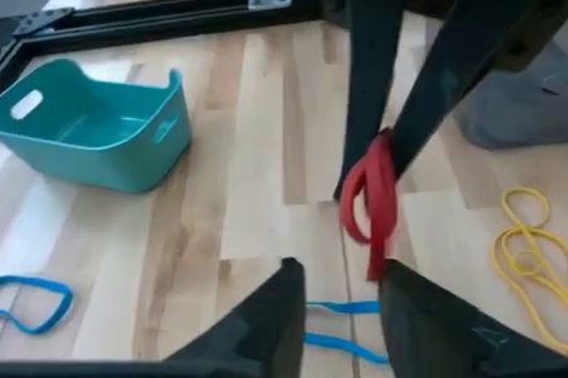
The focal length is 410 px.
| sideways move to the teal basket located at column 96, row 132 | Left 0.211 meters |
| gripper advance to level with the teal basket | 0.295 meters |
